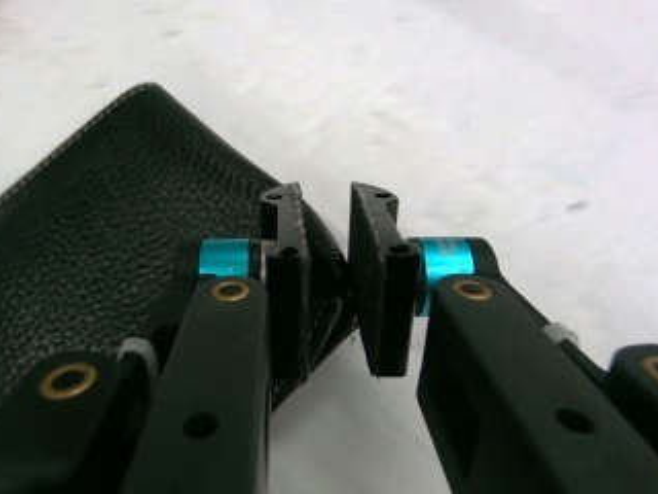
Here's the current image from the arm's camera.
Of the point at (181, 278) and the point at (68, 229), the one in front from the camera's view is the point at (181, 278).
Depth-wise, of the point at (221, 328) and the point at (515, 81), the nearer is the point at (221, 328).
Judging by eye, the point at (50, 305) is 10.1 cm from the camera.
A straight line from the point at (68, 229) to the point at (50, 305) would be 2.1 cm long.
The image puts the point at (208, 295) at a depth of 7.4 cm.
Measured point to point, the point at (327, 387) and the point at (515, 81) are 11.4 cm apart.
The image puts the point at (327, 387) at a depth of 11.6 cm.
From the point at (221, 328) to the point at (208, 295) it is 1.0 cm.
